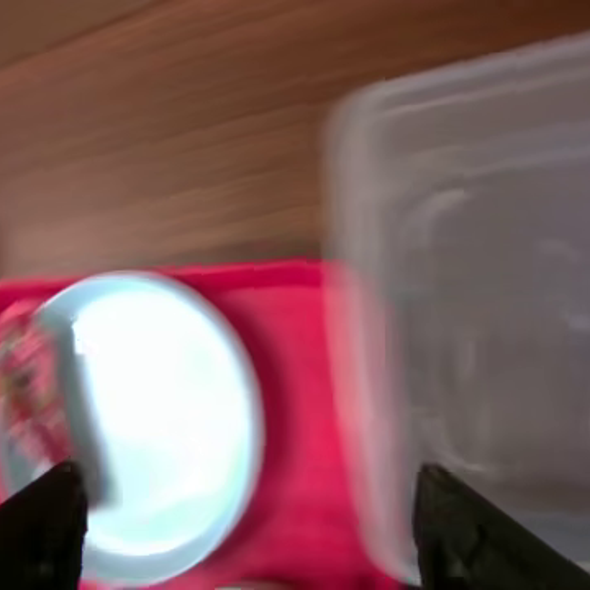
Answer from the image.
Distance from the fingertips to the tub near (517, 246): 232 millimeters.
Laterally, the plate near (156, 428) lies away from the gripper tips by 58 millimeters to the left.
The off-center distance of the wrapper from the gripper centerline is 151 millimeters to the left.
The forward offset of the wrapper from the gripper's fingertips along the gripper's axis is 214 millimeters.
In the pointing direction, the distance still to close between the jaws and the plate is 190 millimeters.
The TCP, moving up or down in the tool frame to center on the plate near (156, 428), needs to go 139 millimeters down.
